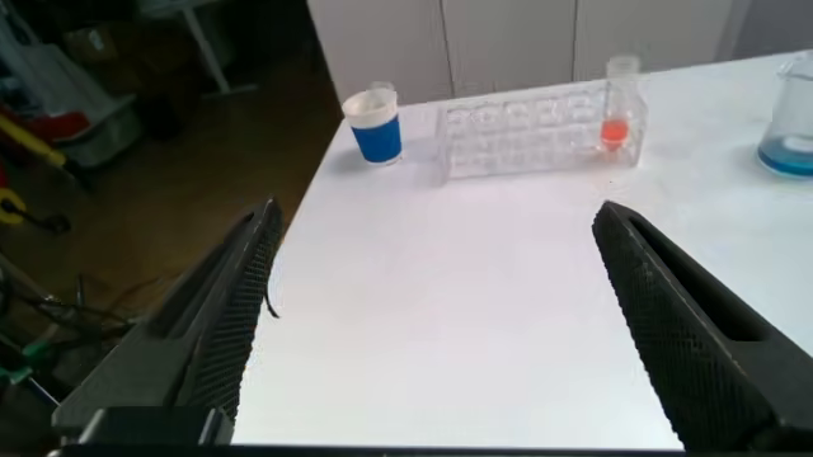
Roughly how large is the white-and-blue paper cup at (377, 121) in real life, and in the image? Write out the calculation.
Real size ≈ 10.7 cm
Edges: (364, 91), (395, 160)
Apparent size = √((395 - 364)² + (160 - 91)²) = 76 px
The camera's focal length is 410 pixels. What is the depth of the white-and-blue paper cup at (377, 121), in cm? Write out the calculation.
Depth = focal length · real size / apparent size = 410 · 10.7 / 76 = 57.7 cm
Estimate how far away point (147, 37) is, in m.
2.942
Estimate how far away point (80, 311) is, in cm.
131.4
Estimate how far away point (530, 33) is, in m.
1.295
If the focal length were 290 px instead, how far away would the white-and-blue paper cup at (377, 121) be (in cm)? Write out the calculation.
Depth = focal length · real size / apparent size = 290 · 10.7 / 76 = 40.8 cm
